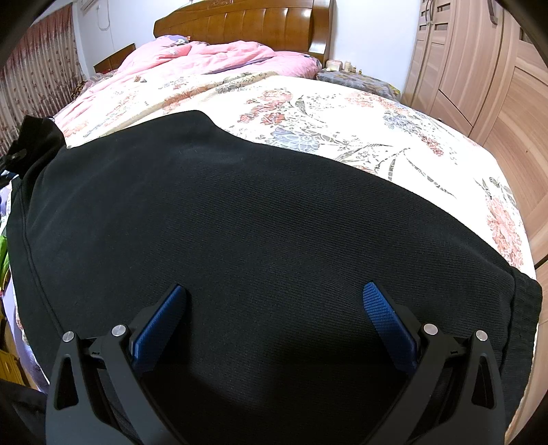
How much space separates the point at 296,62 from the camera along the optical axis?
905mm

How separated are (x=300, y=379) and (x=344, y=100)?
1.090 ft

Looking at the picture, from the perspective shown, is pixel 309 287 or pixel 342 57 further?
pixel 342 57

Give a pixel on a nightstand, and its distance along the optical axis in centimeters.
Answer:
(356, 80), 102.7 centimeters

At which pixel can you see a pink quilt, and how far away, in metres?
[192, 58], 0.845 metres

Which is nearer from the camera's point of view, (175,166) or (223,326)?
(223,326)

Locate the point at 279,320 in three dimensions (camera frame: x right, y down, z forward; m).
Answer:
(0.002, 0.043, 0.092)

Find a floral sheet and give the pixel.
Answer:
(342, 113)

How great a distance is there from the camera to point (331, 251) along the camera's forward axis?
4.31 inches

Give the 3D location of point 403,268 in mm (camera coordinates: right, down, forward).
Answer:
(72, 23, 101)

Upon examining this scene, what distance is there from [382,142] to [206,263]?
0.21 meters

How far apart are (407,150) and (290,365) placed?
23.4cm

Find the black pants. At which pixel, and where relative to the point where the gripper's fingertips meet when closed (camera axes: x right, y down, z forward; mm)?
(239, 205), offset (-22, -50, -4)

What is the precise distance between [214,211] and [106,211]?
0.10m

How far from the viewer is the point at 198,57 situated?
33.10 inches

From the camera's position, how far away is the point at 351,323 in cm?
9.0

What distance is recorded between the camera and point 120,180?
148 mm

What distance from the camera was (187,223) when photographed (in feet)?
0.40

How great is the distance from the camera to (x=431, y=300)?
0.09 meters

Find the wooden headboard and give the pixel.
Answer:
(247, 24)

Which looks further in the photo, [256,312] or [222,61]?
[222,61]

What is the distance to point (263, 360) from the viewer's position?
0.08 m
